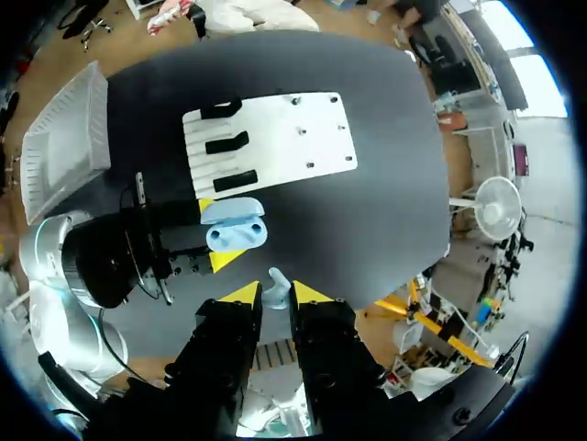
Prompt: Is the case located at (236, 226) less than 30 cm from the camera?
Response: yep

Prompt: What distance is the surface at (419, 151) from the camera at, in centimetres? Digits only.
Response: 39.3

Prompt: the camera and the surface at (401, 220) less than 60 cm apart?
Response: yep

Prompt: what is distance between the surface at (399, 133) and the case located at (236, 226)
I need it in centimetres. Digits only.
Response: 43.3

